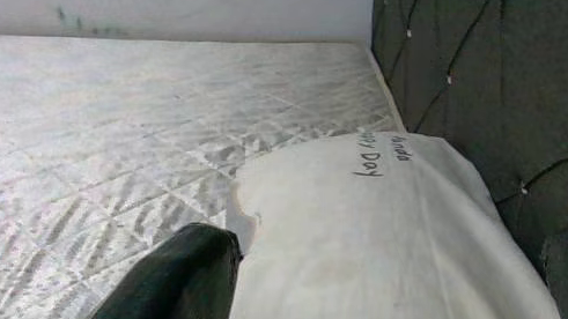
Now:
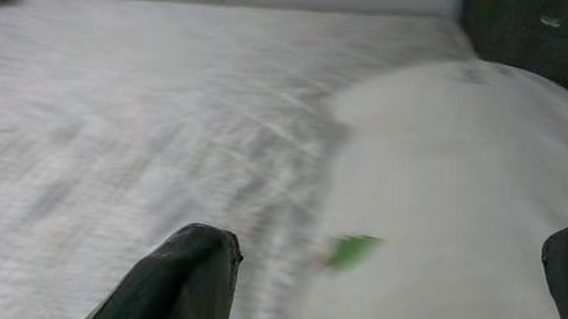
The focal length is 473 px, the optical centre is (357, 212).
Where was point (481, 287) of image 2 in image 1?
out of view
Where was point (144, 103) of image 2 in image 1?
[34, 176]
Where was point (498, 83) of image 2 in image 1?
[391, 174]
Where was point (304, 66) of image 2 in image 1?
[213, 115]
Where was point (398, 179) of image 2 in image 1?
[288, 306]
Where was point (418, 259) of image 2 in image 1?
out of view
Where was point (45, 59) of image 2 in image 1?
out of view
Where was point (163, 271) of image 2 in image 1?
on the gripper
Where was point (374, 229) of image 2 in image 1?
out of view
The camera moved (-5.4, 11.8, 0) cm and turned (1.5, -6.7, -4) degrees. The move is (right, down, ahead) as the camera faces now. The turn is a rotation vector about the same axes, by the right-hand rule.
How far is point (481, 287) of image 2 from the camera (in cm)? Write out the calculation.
Same point in image 1: out of view, so can't triangulate
Estimated depth ≈ 30.4 cm
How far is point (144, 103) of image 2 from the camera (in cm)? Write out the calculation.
Same point in image 1: (34, 176)
Lens distortion: small
Corrected for the turn = (34, 176) rotated by (-1.5, 6.7, 4) degrees = (113, 171)
Shift in y = 171 - 103 = 68 px
Pixels from centre = 171 - 212 = -41 px
Depth = (focal length · move down - pixels from centre · move ahead) / shift = (473 · 11.8 - (-41) · 0) / 68 = (5581.4 - 0) / 68 = 5581.4 / 68 = 82.1 cm
